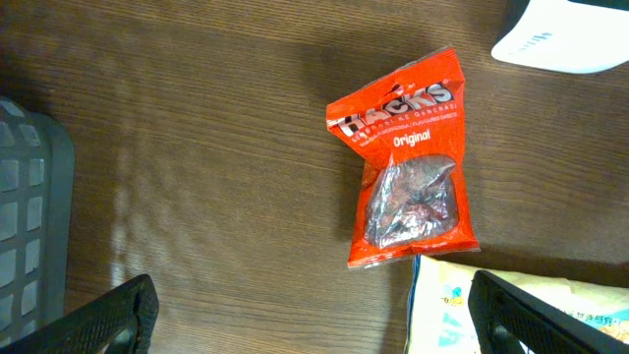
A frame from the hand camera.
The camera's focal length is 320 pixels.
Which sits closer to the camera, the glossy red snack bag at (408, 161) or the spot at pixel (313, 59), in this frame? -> the glossy red snack bag at (408, 161)
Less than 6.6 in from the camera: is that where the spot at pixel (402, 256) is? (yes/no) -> no
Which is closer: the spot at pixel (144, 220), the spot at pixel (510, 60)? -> the spot at pixel (510, 60)
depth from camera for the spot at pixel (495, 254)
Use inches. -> 11.1 in
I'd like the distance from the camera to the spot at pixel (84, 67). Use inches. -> 11.3 in
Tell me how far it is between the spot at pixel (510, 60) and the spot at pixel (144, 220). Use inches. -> 13.8 in
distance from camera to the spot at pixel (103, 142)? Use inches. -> 11.6 in
